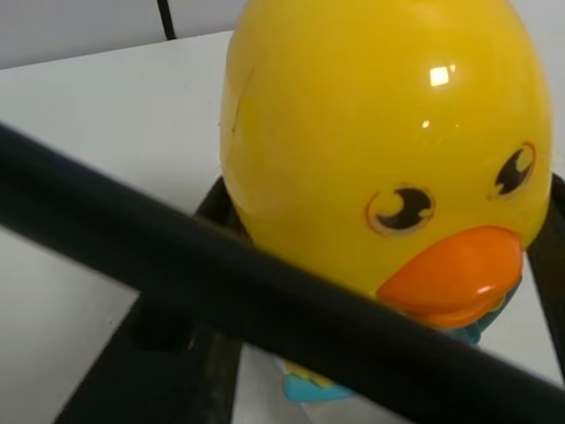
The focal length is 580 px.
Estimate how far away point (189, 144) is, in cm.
21.5
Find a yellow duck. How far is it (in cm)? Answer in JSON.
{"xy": [376, 80], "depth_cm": 7.4}
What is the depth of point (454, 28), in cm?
7.5
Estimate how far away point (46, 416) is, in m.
0.154
